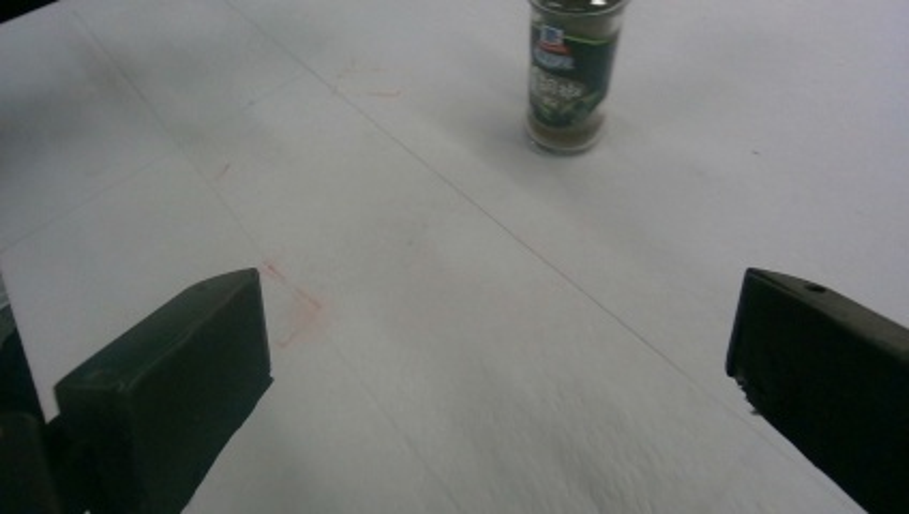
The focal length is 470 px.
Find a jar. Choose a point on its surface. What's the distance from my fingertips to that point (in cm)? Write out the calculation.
Where the fingertips would meet: at (490, 283), depth ≈ 11.2 cm
Jar: at (571, 76), depth ≈ 19.3 cm
Ahead = object depth - fingertip depth = 19.3 - 11.2 = 8.1 cm
Right of the fingertips ≈ 4.0 cm
Down from the fingertips ≈ -8.2 cm
Straight-line distance = √(ahead² + right² + down²) = √(8.1² + 4.0² + (-8.2)²) = 12.2 cm
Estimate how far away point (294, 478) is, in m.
0.170
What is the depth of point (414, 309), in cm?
19.9
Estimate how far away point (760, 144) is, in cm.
22.6
